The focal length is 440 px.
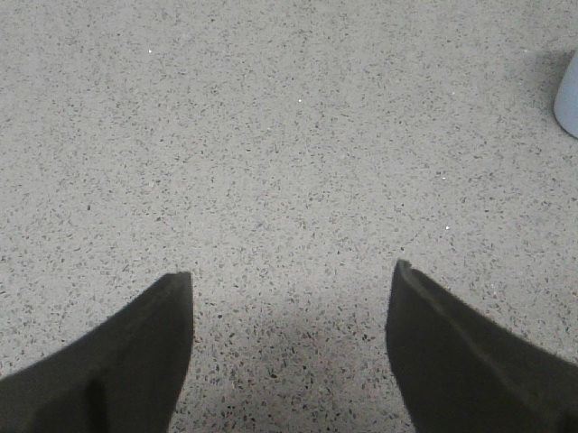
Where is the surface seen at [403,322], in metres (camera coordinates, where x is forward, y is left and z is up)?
(0.107, -0.027, -0.030)

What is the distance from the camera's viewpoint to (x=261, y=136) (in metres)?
0.329

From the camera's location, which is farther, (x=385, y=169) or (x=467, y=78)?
(x=467, y=78)

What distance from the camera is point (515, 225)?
0.294 m

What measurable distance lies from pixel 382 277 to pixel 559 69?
24.0 centimetres

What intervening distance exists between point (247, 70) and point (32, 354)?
0.814 ft

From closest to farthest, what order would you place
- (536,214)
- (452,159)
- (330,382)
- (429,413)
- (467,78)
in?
(429,413), (330,382), (536,214), (452,159), (467,78)

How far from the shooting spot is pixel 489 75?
14.17 inches

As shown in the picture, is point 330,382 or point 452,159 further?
point 452,159

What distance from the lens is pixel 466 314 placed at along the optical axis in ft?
0.291

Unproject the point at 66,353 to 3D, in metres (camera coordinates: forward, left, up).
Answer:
(0.077, 0.038, -0.027)

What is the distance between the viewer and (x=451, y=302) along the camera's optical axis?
0.094m

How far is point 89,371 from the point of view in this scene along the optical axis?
7.1 centimetres

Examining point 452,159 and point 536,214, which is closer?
point 536,214

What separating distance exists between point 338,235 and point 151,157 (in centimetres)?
14.5

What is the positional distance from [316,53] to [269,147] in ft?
0.340

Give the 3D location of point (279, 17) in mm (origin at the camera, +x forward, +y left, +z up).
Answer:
(394, 9, 158)

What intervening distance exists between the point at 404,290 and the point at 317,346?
0.162 metres

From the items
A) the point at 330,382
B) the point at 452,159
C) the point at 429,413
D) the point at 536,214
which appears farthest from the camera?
the point at 452,159

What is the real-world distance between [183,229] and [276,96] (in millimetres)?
130

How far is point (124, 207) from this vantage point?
0.984 ft

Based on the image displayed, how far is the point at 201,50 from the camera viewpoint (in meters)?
0.373

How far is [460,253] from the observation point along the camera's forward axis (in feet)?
0.931
